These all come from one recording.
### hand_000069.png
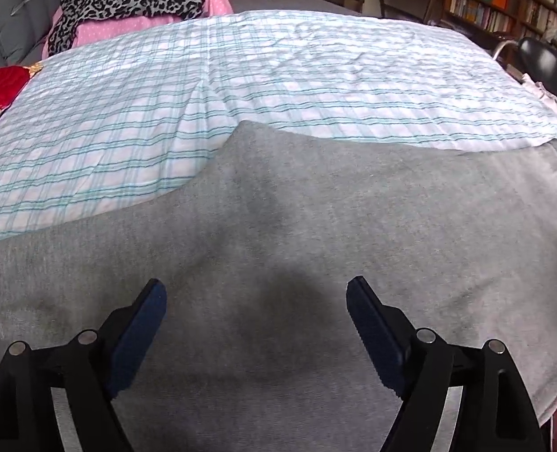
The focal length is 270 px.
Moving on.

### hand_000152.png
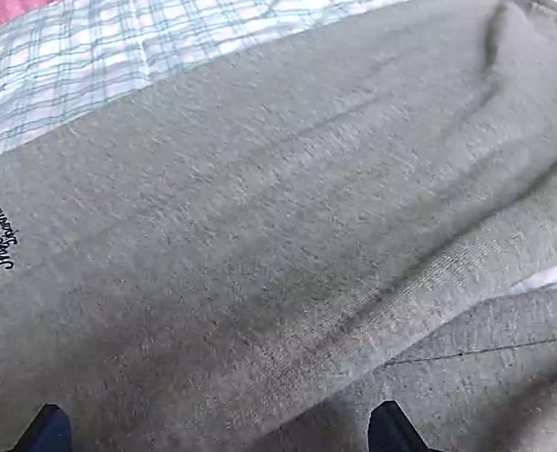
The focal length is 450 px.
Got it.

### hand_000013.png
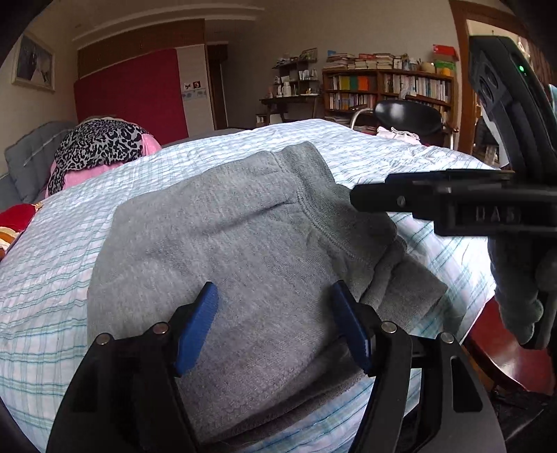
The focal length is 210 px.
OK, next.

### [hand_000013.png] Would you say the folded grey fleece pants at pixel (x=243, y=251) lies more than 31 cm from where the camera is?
no

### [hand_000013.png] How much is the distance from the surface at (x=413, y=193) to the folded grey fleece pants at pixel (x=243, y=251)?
The actual distance between the surface at (x=413, y=193) and the folded grey fleece pants at pixel (x=243, y=251) is close to 10.5 cm.

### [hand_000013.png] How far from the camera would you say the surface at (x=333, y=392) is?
The distance between the camera and the surface at (x=333, y=392) comes out to 8.6 cm.

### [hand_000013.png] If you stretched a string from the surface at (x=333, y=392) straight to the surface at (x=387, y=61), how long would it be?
distance from the surface at (x=333, y=392) to the surface at (x=387, y=61) is roughly 245.8 cm

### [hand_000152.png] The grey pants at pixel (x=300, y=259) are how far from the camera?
The grey pants at pixel (x=300, y=259) have a depth from the camera of 17.4 cm.

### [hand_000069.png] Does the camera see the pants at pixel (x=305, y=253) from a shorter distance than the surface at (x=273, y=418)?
no

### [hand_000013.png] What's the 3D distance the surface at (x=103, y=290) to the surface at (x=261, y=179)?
From the surface at (x=103, y=290) to the surface at (x=261, y=179) it is 14.7 cm.

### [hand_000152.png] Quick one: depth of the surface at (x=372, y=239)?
Relative to the camera, the surface at (x=372, y=239) sits at a depth of 17.7 cm.

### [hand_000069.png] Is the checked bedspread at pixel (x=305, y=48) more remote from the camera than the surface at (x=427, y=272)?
yes

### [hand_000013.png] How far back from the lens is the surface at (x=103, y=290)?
From the lens, the surface at (x=103, y=290) is about 11.0 cm away.

